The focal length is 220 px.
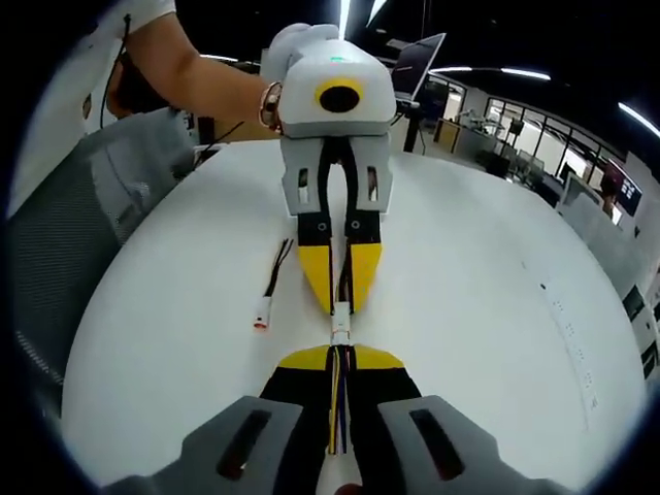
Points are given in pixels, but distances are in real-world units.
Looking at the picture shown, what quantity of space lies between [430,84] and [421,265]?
5917mm

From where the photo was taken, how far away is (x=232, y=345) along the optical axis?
0.135 metres

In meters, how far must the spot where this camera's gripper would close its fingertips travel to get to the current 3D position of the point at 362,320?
0.039

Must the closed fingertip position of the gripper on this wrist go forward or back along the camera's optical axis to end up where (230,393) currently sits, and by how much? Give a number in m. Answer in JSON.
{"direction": "back", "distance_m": 0.019}

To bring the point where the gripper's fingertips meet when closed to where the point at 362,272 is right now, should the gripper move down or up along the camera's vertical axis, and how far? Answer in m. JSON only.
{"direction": "up", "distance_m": 0.040}

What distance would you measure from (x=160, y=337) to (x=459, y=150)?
15.699ft

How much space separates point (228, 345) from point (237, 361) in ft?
0.048

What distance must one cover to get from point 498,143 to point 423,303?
16.621 feet

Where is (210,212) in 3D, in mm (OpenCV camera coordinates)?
(-169, -50, 252)

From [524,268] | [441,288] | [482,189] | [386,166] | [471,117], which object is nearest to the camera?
[386,166]

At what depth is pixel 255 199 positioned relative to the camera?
28.5cm

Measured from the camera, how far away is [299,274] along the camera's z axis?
0.637ft

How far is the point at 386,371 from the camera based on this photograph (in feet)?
0.256

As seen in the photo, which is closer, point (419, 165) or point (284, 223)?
point (284, 223)

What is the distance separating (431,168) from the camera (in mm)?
489

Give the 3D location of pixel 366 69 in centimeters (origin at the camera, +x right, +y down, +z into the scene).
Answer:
(1.6, -10.0, 8.9)

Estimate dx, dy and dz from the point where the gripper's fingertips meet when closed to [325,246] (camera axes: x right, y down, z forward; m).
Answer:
(-0.019, -0.058, 0.015)

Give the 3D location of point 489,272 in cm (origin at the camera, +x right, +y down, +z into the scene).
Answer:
(18.8, 2.8, 22.2)

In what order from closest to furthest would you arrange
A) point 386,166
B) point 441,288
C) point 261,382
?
point 261,382, point 386,166, point 441,288

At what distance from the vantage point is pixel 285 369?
79mm

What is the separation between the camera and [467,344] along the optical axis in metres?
0.151

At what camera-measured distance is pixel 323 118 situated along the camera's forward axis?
120 mm

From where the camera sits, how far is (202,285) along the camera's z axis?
0.557ft

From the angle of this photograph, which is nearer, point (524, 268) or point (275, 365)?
point (275, 365)

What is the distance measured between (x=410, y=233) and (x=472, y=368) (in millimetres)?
175

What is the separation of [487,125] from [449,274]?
5251 mm

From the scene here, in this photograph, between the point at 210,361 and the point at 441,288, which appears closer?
the point at 210,361
